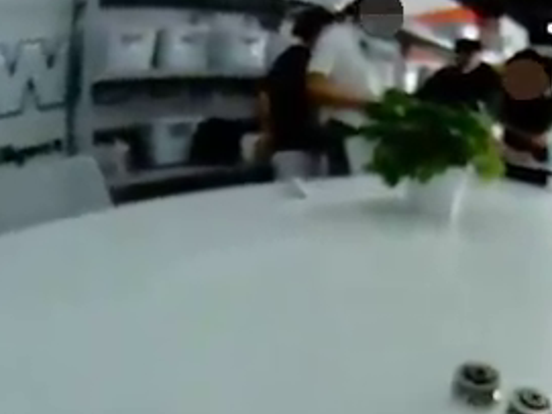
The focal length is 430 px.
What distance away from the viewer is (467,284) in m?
0.559

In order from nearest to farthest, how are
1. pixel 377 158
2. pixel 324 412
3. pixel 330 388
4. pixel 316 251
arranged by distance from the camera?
1. pixel 324 412
2. pixel 330 388
3. pixel 316 251
4. pixel 377 158

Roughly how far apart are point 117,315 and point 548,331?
0.513 m

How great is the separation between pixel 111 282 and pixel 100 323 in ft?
0.441

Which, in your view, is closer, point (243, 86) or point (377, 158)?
point (377, 158)

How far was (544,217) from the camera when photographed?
3.639 feet

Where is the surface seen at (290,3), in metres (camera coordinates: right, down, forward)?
(0.034, -1.311, 2.550)

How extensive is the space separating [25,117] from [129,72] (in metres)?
0.775

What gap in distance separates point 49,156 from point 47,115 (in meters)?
0.248

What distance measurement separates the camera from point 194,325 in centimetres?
44.8

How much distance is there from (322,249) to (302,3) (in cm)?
229.0

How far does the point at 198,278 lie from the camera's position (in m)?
0.589

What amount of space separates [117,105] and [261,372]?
2514mm

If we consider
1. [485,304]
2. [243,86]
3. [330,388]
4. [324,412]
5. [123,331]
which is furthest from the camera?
[243,86]

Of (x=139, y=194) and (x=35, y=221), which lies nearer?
(x=35, y=221)

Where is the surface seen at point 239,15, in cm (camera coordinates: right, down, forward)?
(-29.9, -135.5, 283.0)

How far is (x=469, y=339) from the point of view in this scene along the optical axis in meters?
0.401

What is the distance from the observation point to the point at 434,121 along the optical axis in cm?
91.7

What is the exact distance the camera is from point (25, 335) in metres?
0.437

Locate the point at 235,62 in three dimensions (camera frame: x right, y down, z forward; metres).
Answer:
(-0.248, -0.824, 2.351)

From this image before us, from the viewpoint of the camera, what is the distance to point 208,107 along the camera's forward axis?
2828 mm

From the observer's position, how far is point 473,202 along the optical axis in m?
1.233

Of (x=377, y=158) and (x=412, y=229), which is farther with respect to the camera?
(x=377, y=158)
